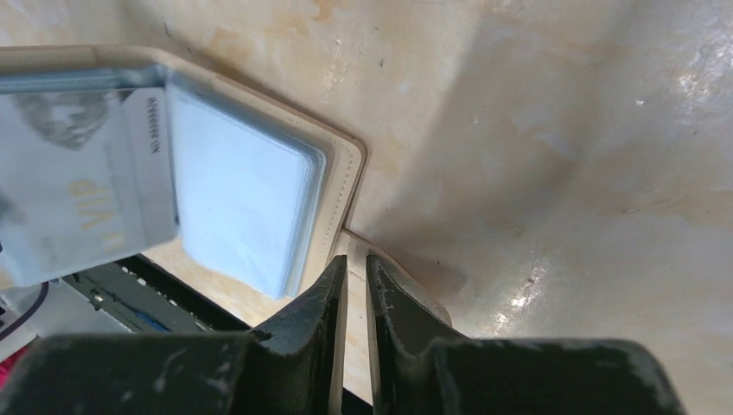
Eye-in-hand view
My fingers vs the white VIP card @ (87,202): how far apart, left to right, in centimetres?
left by 10.1
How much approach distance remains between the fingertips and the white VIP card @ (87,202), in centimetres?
1.2
